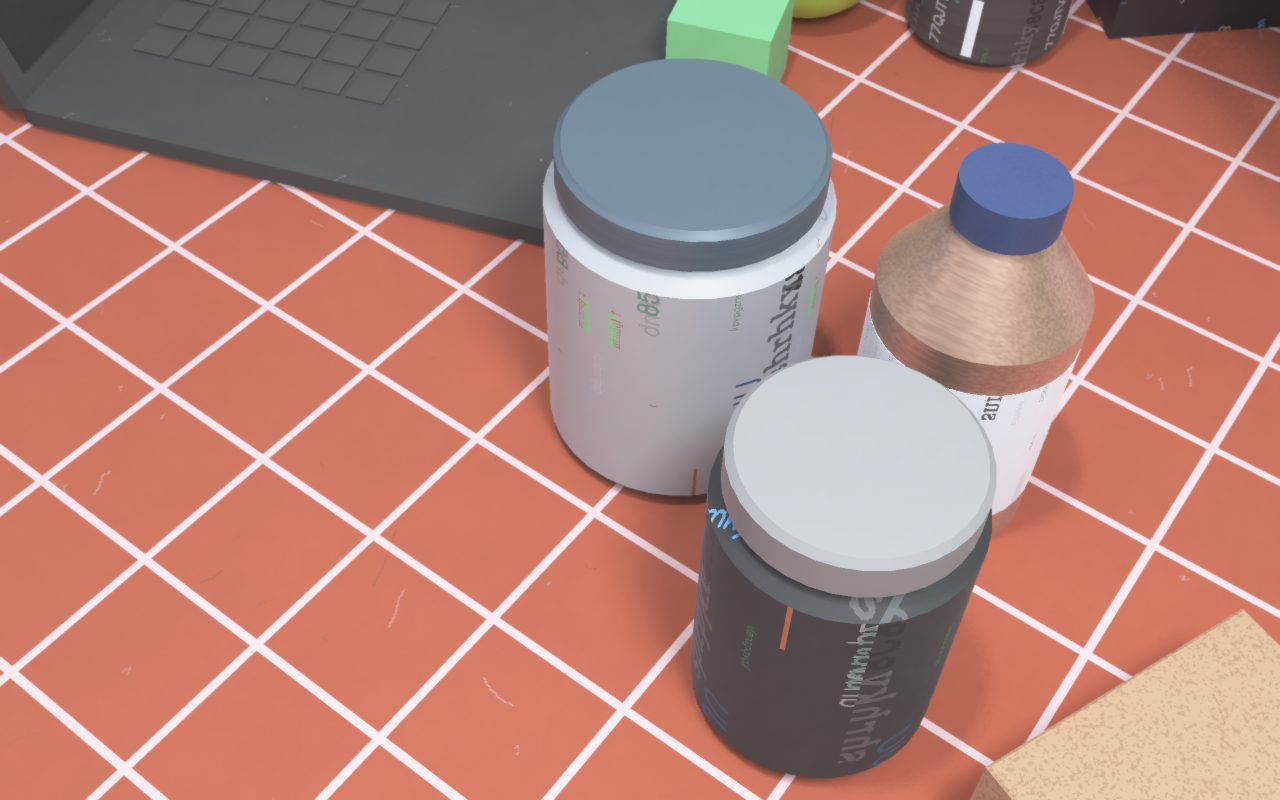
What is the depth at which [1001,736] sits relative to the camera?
0.404m

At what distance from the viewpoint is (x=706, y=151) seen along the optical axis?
38.9cm

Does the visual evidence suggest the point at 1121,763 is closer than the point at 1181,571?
Yes

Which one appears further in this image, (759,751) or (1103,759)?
(759,751)

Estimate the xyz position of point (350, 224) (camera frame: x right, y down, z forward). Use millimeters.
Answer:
(-110, -67, 534)

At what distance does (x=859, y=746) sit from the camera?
14.79 inches

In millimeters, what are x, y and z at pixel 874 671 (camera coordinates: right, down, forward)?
(57, 66, 344)

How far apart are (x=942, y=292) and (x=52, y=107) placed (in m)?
0.370

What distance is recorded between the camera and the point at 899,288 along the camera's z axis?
388mm

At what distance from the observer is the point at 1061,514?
0.455 metres

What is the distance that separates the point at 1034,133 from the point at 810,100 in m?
0.093

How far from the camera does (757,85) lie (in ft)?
1.340

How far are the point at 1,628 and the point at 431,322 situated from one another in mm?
172

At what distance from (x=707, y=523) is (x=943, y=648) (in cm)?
6.9

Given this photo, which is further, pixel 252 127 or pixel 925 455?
pixel 252 127

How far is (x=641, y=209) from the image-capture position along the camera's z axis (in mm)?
373

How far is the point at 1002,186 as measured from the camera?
366 millimetres
